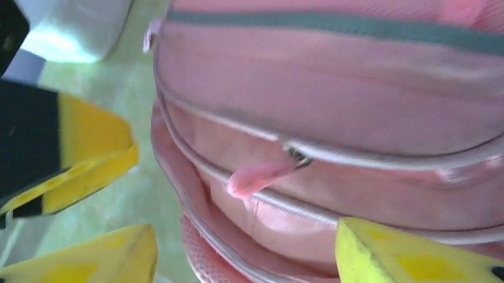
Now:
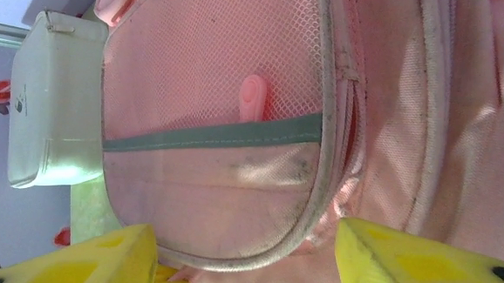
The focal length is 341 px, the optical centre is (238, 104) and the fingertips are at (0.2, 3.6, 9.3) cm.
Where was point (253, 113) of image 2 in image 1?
[465, 20]
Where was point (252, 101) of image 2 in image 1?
[467, 9]
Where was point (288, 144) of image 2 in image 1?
out of view
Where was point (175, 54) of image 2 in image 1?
out of view
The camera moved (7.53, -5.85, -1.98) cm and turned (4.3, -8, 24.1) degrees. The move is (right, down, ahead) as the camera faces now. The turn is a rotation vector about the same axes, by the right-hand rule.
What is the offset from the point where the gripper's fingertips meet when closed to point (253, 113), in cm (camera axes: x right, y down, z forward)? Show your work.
In image 1: (465, 20)
Lens distortion: small
With the camera's turn undone = (465, 20) rotated by (-4.3, 8, -24.1) degrees = (477, -62)
Parallax in x = 477 - 253 = 224 px
Pixels from centre = 477 - 238 = 239 px
Depth = (focal length * move right - pixels from centre * move ahead) / parallax = (341 * 7.53 - 239 * (-1.98)) / 224 = (2567.73 - (-473.22)) / 224 = 3040.95 / 224 = 13.6 cm
Right of the camera = (x - centre x) * depth / focal length = (253 - 238) * 13.6 / 341 = 0.6 cm
Down from the camera = (y - centre y) * depth / focal length = (113 - 104) * 13.6 / 341 = 0.4 cm
From the fingertips = (right, down, depth) - fingertips = (0.6, 0.4, 13.6) - (0.2, 3.6, 9.3) = (0.4, -3.2, 4.3) cm
Would closing now pinch that exact spot? no
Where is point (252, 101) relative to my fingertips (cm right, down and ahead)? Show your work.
In image 1: (467, 9)
Lens distortion: small
With the camera's turn undone = (467, 9) rotated by (-4.3, 8, -24.1) degrees = (473, -73)
Parallax in x = 473 - 252 = 221 px
Pixels from centre = 473 - 238 = 235 px
Depth = (focal length * move right - pixels from centre * move ahead) / parallax = (341 * 7.53 - 235 * (-1.98)) / 221 = (2567.73 - (-465.3)) / 221 = 3033.03 / 221 = 13.7 cm
Right of the camera = (x - centre x) * depth / focal length = (252 - 238) * 13.7 / 341 = 0.6 cm
Down from the camera = (y - centre y) * depth / focal length = (101 - 104) * 13.7 / 341 = -0.1 cm
From the fingertips = (right, down, depth) - fingertips = (0.6, -0.1, 13.7) - (0.2, 3.6, 9.3) = (0.4, -3.7, 4.4) cm
Would closing now pinch that exact spot? no
